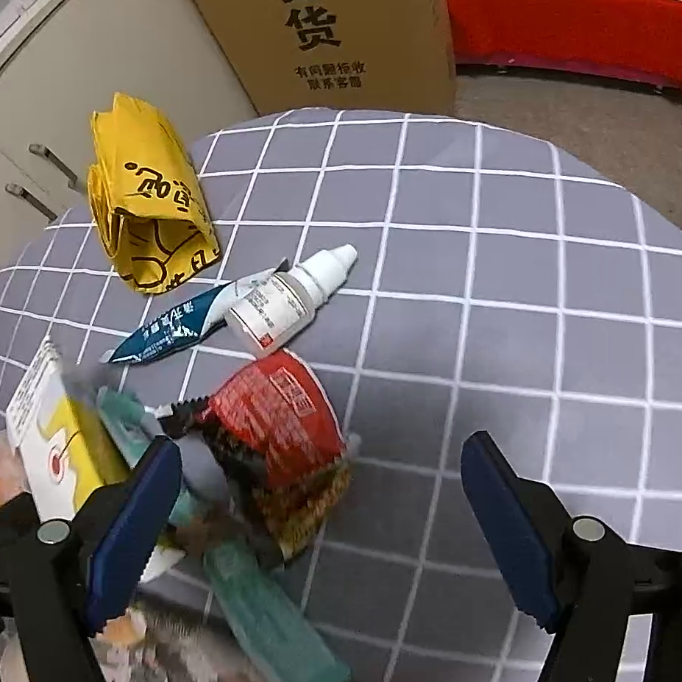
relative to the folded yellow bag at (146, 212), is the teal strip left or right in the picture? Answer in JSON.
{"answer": "right"}
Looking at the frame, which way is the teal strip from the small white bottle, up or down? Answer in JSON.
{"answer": "down"}
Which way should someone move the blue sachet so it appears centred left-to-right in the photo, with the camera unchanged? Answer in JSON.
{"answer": "right"}
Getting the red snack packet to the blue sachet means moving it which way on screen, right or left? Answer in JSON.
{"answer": "left"}
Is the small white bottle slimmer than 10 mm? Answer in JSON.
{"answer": false}
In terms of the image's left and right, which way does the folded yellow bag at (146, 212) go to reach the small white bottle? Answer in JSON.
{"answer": "right"}
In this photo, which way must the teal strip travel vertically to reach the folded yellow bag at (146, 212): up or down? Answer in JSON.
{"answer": "up"}
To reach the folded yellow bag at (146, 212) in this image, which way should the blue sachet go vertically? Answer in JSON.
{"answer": "up"}
